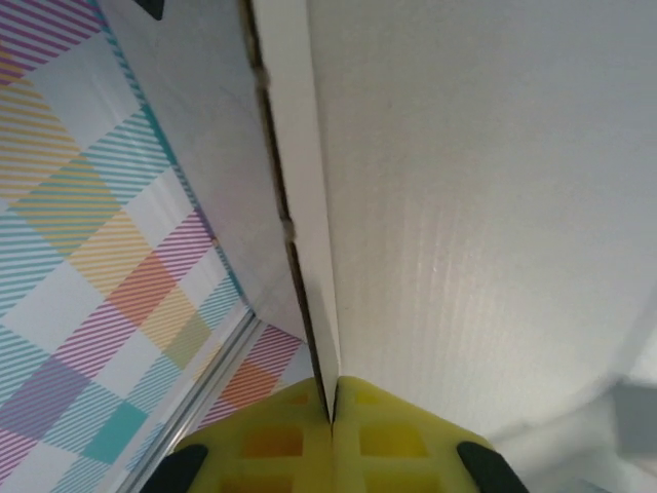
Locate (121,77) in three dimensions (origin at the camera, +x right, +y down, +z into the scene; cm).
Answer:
(-22.0, -18.5, 43.5)

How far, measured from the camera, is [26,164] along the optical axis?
385mm

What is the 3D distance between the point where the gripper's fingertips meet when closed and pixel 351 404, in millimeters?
17

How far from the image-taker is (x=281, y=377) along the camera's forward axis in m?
0.805

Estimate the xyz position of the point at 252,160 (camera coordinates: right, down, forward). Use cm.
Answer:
(-7.5, -9.1, 41.9)

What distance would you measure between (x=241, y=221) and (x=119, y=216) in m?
0.150

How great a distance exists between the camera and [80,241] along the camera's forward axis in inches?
18.23

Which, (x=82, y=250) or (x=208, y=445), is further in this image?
(x=82, y=250)

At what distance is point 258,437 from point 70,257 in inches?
18.83

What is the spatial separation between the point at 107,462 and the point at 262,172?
548 millimetres

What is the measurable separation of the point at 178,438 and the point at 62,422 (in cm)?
25.4

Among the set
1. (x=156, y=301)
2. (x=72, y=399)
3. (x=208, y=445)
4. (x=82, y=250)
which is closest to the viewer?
(x=208, y=445)

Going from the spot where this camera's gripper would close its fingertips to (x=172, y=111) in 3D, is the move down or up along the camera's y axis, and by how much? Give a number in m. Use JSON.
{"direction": "up", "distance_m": 0.180}

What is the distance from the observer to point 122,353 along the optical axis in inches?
23.03

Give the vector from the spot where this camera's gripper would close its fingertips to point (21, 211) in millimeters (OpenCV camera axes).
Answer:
(-301, -72, 303)

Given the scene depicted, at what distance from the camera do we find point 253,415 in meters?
0.074

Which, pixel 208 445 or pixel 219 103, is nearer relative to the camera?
pixel 208 445

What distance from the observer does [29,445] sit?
499mm

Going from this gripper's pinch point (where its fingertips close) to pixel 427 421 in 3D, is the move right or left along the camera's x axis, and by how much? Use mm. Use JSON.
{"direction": "right", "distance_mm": 17}

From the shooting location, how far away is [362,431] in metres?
0.070

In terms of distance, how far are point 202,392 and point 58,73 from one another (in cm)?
60.2

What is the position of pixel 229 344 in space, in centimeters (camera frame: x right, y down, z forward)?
(-19.5, 20.0, 83.2)

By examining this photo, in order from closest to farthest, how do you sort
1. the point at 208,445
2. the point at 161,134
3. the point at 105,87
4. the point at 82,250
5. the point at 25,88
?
the point at 208,445 < the point at 25,88 < the point at 105,87 < the point at 82,250 < the point at 161,134

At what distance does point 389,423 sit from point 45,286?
494 mm

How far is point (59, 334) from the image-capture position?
1.579ft

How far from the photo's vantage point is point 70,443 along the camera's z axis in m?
0.555

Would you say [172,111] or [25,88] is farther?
[172,111]
